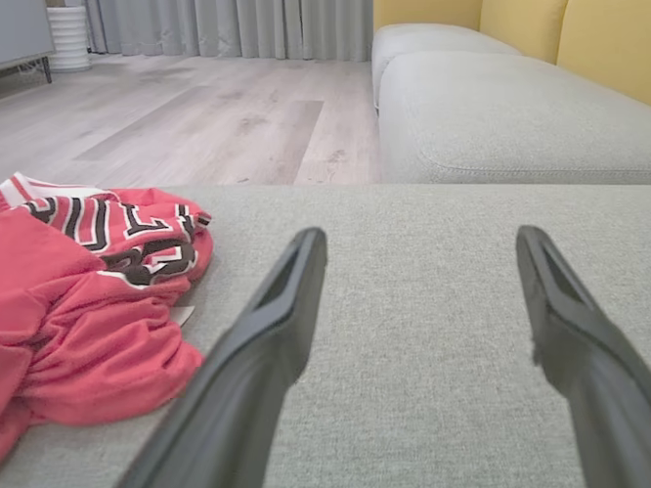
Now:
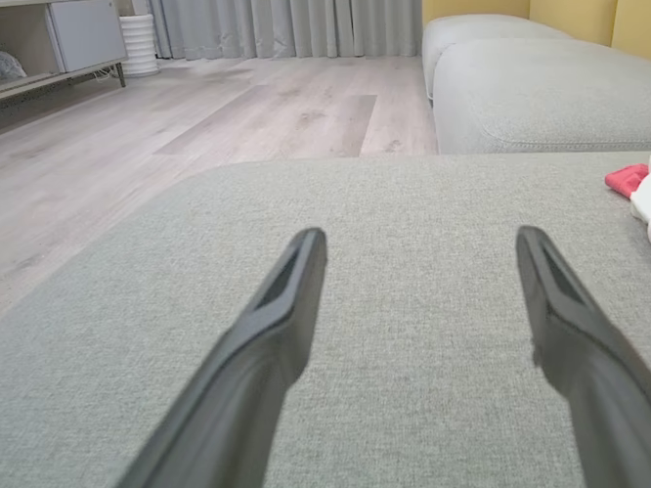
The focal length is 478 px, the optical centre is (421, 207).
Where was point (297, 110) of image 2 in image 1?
[238, 115]
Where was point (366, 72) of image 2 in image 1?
[314, 77]
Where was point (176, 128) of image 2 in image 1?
[103, 131]
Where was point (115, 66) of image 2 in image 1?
[41, 60]
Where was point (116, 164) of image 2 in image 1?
[32, 170]
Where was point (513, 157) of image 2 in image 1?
[442, 193]
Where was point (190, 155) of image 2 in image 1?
[116, 162]
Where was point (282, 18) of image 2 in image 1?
[228, 16]
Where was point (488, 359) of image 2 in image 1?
[377, 473]
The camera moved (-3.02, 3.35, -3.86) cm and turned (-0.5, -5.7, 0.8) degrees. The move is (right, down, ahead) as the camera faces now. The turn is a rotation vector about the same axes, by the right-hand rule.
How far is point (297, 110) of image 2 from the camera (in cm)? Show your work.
Match in image 1: (238, 115)
Lens distortion: small
Corrected for the turn = (238, 115) rotated by (0.5, 5.7, -0.8) degrees = (289, 116)
Disparity in x = 289 − 297 = -8 px, too small to triangulate
Depth ≈ 219.8 cm
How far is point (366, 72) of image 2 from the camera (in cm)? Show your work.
Match in image 1: (314, 77)
Lens distortion: small
Corrected for the turn = (314, 77) rotated by (0.5, 5.7, -0.8) degrees = (361, 76)
Disparity in x = 361 − 366 = -5 px, too small to triangulate
Depth ≈ 308.7 cm
